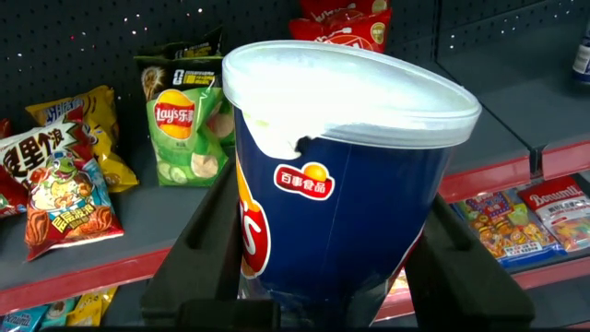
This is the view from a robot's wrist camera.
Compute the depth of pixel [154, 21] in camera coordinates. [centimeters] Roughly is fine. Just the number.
51
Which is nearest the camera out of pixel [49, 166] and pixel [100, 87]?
pixel [49, 166]
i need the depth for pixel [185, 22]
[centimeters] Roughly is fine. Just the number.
51
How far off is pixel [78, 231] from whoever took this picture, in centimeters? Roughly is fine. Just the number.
46
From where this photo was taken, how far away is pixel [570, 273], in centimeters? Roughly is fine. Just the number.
68
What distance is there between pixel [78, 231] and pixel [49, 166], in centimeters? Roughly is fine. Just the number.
11
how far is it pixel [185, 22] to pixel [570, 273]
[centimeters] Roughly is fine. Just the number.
96
